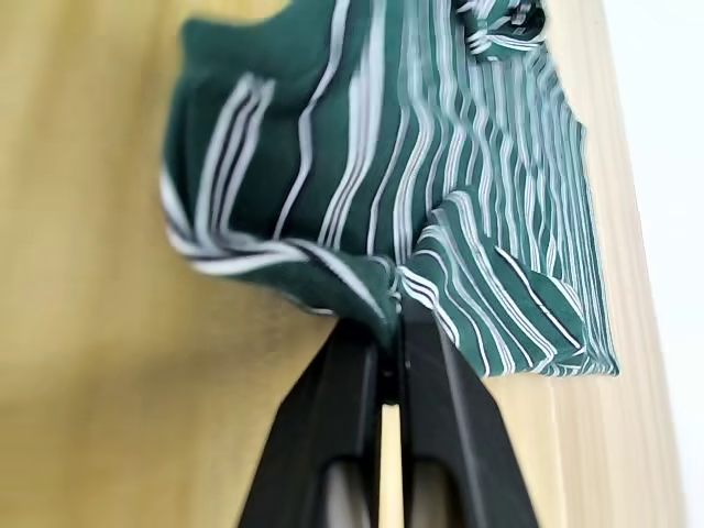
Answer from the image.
From the camera's point of view, which is nearer: point x=479, y=95 or the T-shirt near x=439, y=165?
Options: the T-shirt near x=439, y=165 | point x=479, y=95
Answer:
the T-shirt near x=439, y=165
Estimate the distance between the camera and point x=152, y=174.
Options: 5.5 cm | 10.2 cm
Answer:
10.2 cm
depth of point x=184, y=464
Options: 17.9 cm | 34.2 cm | 4.9 cm | 9.3 cm
Answer:
9.3 cm
Which object, point x=442, y=331 or point x=541, y=228, has more distance to the camera?
Options: point x=541, y=228 | point x=442, y=331
Answer:
point x=541, y=228
Which is nearer to us in this shot, point x=207, y=323 or point x=447, y=370?
Options: point x=207, y=323 | point x=447, y=370
Answer:
point x=447, y=370
distance from point x=184, y=464 to the T-shirt near x=439, y=165?
Options: 16.7 cm | 11.5 cm
Answer:
16.7 cm
